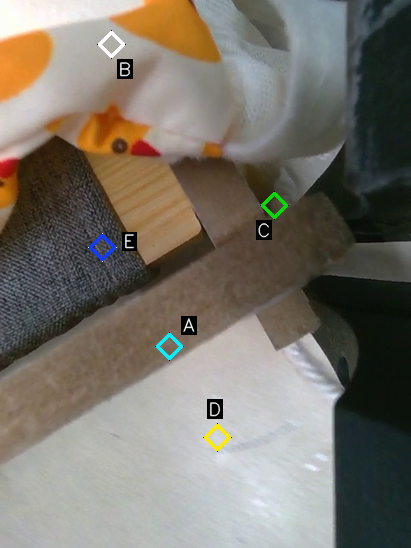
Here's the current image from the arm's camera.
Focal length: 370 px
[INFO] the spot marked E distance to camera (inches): 4
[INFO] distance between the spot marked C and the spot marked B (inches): 4
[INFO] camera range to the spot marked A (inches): 3
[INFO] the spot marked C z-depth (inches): 6
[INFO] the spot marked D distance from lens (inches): 6
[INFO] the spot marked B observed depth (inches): 2
